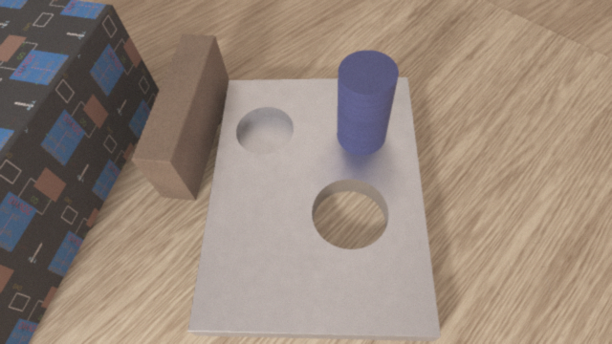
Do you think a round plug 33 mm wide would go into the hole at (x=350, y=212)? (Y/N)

Y

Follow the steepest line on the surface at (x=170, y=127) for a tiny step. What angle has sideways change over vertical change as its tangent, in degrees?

90°

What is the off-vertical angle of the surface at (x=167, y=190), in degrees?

0°

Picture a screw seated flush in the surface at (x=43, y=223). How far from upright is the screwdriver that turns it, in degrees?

90°

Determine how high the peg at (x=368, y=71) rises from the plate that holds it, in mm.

69 mm

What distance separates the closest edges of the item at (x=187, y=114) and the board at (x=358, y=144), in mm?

5 mm

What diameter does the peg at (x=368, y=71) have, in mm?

38 mm

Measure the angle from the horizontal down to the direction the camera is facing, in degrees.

60°

